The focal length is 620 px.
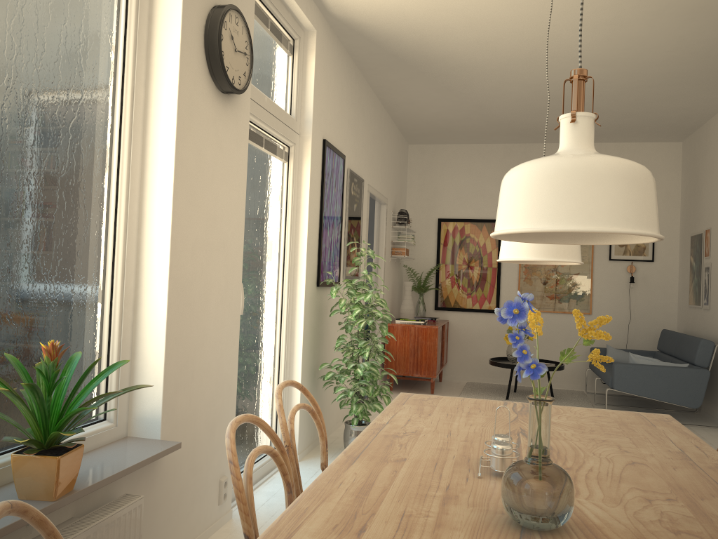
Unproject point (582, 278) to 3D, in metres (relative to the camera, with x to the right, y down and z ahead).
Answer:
(2.62, 0.16, 7.29)

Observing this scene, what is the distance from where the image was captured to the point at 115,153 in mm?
2279

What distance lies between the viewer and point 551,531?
1010mm

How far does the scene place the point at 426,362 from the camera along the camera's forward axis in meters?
6.39

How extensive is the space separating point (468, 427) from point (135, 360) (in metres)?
1.31

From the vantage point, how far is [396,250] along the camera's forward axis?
6853 millimetres

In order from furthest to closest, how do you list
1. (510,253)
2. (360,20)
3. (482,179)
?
(482,179), (360,20), (510,253)

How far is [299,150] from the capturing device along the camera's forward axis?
399 cm

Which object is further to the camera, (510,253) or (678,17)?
(678,17)

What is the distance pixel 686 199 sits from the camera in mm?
6878

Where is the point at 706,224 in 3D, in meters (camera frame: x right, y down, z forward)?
(3.44, -0.40, 6.15)

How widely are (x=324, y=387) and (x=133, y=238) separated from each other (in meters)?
2.42

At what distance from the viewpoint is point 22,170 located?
1.84 metres

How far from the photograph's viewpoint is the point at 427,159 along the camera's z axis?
777 centimetres

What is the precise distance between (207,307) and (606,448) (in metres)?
1.69

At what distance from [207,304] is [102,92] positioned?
0.94 meters

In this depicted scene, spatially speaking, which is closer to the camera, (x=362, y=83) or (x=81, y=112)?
(x=81, y=112)

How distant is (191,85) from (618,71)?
12.3 feet

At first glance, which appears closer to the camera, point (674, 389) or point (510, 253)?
point (510, 253)

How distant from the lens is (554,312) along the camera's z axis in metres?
7.34

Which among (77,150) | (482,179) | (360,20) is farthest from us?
(482,179)

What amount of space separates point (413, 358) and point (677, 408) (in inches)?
107

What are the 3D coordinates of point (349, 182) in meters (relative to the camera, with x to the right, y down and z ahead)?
(-0.07, -0.64, 4.88)
